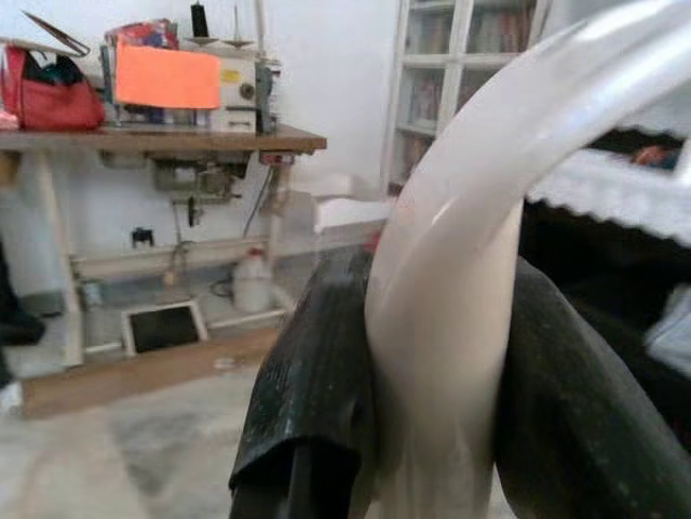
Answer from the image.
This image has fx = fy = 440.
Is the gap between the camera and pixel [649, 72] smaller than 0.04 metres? no
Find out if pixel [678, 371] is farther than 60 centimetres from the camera yes
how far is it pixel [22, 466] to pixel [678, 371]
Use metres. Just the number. 1.339
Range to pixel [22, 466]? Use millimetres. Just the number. 928
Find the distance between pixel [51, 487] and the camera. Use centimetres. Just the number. 89.2
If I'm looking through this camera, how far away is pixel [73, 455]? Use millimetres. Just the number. 960
